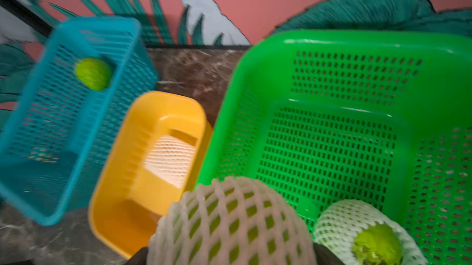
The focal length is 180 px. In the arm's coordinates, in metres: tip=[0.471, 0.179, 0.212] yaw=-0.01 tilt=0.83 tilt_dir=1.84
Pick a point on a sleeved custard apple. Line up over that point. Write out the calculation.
Sleeved custard apple: pixel (225, 210)
Spot straight below the gripper: (230, 255)
Gap right in the picture ≈ 0.007 m, after correcting for the viewing angle (in raw pixels, the point is left of the landing spot)
Gap up in the picture ≈ 0.020 m
Picture right, in the arm's axes = (cos(yaw), sin(yaw)) = (cos(-0.01), sin(-0.01)) = (1.000, -0.010)
Picture up, in the arm's axes = (-sin(yaw), cos(yaw)) = (0.010, 1.000)
Move = gap right × picture right + gap up × picture up = 0.007 × (1.000, -0.010) + 0.020 × (0.010, 1.000) = (0.007, 0.020) m
Goal = tip + move = (0.471, 0.179) + (0.007, 0.020) = (0.478, 0.199) m
Length of the move = √(0.007² + 0.020²) = 0.021 m
Lined up before the move (within 0.02 m)? 0.021 ≥ 0.02, so no
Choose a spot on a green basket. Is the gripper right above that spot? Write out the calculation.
Green basket: pixel (364, 39)
Spot straight below the gripper: (230, 255)
Gap right in the picture ≈ 0.125 m
Gap up in the picture ≈ 0.189 m
Picture right, in the arm's axes = (cos(yaw), sin(yaw)) = (cos(-0.01), sin(-0.01)) = (1.000, -0.010)
Picture up, in the arm's axes = (-sin(yaw), cos(yaw)) = (0.010, 1.000)
Move = gap right × picture right + gap up × picture up = 0.125 × (1.000, -0.010) + 0.189 × (0.010, 1.000) = (0.127, 0.188) m
Goal = tip + move = (0.471, 0.179) + (0.127, 0.188) = (0.598, 0.367) m
Length of the move = √(0.127² + 0.188²) = 0.227 m
Lined up (within 0.02 m)? 0.227 ≥ 0.02, so no
